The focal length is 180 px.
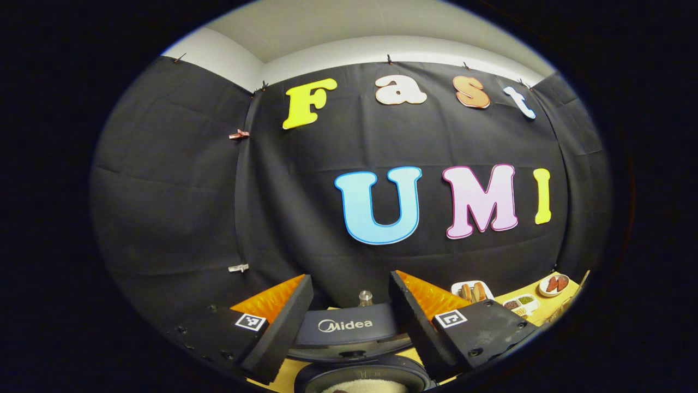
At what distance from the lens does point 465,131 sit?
0.537 metres

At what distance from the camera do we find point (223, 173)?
2.216ft

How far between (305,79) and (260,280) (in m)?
1.258

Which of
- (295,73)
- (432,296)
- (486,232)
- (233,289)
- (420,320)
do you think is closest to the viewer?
(420,320)

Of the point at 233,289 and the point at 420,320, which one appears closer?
the point at 420,320

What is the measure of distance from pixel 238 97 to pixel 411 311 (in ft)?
4.182

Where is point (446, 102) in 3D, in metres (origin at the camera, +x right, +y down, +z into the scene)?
(0.429, -0.489, 0.558)

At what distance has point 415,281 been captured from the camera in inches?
4.72

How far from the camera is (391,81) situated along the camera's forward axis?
0.621 metres

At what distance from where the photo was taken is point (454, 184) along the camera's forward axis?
55.3 cm

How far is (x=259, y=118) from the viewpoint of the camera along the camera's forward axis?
2.693 ft

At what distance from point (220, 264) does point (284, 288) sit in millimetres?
716

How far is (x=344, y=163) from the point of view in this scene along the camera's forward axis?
0.676 metres

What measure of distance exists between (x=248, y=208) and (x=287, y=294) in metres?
0.770

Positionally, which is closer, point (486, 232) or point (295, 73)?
point (486, 232)

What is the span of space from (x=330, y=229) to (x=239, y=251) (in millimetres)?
474

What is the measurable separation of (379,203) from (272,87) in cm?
107.7

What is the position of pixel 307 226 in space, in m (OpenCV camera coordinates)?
(-0.166, 0.119, 0.680)

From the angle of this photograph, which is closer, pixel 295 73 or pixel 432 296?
pixel 432 296

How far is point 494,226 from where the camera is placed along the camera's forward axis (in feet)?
1.613

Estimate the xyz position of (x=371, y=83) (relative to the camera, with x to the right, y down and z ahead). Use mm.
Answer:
(109, -643, 660)

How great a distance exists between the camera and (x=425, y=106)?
586 mm

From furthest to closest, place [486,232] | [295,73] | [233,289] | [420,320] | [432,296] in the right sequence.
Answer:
[295,73]
[233,289]
[486,232]
[432,296]
[420,320]
